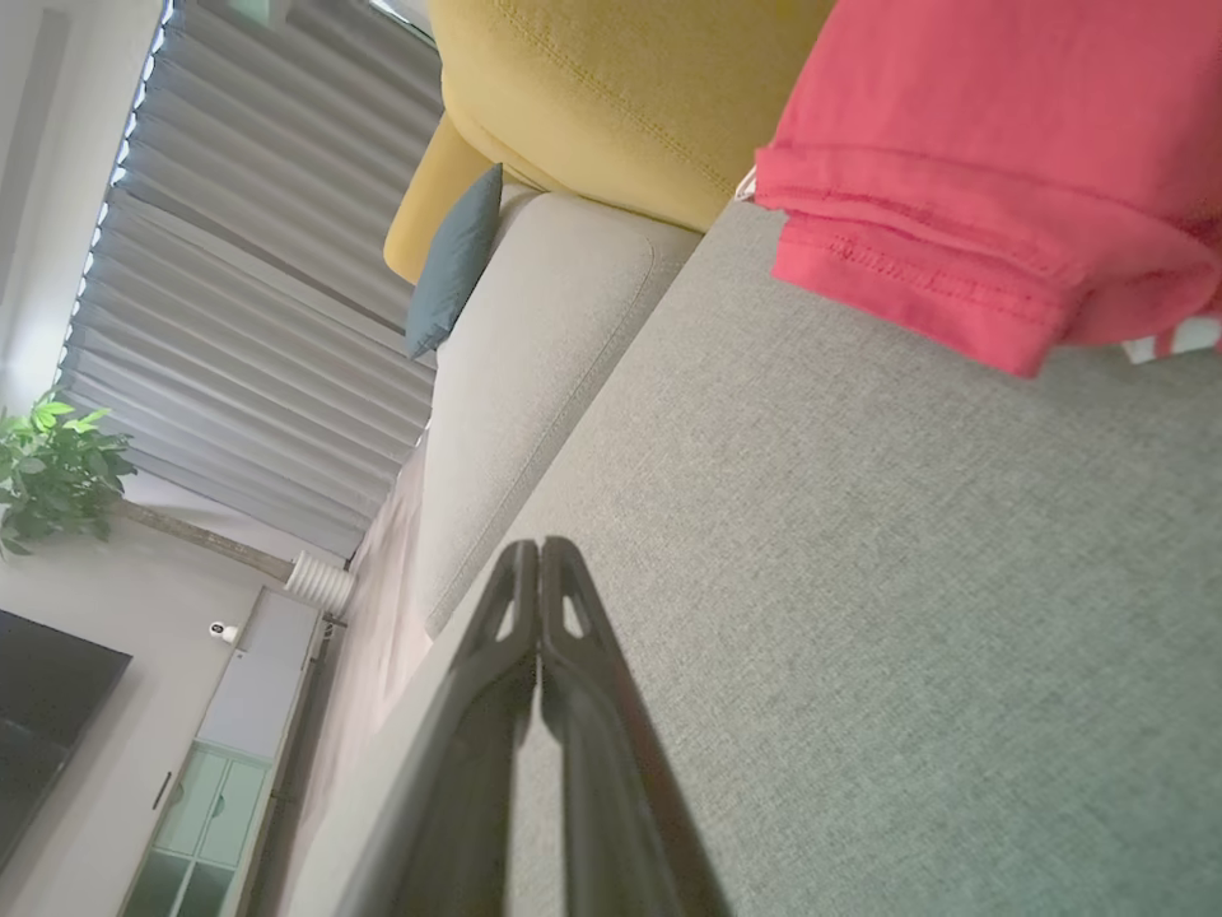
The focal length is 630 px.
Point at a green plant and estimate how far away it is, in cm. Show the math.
Pixel: (54, 462)
Endpoints: (38, 401), (63, 531)
Span in pixels = sqrt((63 - 38)^2 + (531 - 401)^2) = 132 px
Real span ≈ 67.9 cm
Distance from the camera = focal length * real span / span in pixels = 630 * 67.9 / 132 = 324.1 cm
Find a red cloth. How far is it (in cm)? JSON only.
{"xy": [1055, 167], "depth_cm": 13.0}
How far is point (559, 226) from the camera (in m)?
1.02
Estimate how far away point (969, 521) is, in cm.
16.3
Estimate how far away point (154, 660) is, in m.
2.97
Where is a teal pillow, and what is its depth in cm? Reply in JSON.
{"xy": [461, 246], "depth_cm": 167.6}
